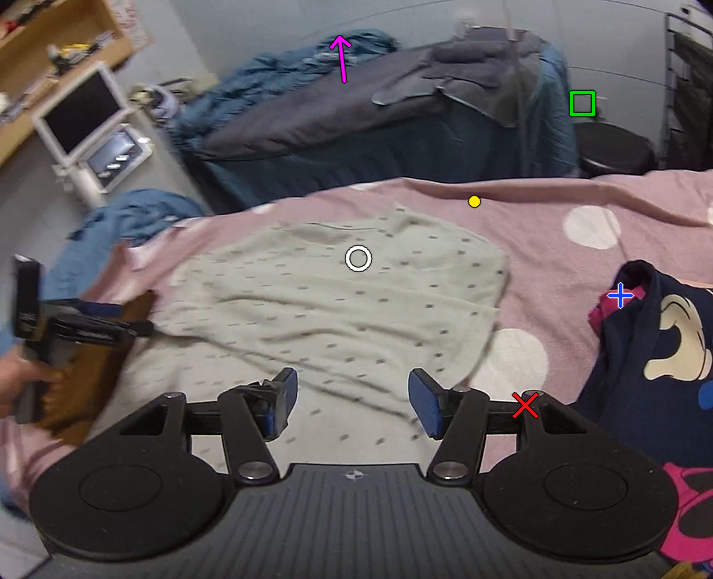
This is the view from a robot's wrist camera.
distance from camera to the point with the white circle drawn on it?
approximately 35.0 cm
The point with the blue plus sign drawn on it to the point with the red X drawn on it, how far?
approximately 17.6 cm
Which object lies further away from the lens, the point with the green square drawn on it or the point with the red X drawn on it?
the point with the green square drawn on it
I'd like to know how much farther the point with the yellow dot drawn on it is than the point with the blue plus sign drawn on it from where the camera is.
approximately 17.6 cm
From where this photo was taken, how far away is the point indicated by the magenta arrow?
approximately 113.8 cm
